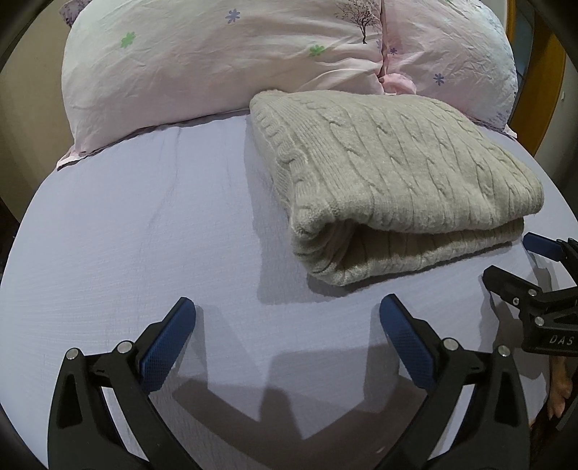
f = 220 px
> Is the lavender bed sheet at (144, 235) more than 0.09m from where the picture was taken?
yes
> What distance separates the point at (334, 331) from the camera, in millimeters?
115
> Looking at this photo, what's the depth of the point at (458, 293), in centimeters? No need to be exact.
13
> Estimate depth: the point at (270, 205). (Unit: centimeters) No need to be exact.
16
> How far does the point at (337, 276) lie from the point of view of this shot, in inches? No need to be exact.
5
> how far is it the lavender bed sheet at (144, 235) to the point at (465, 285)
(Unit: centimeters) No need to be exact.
25
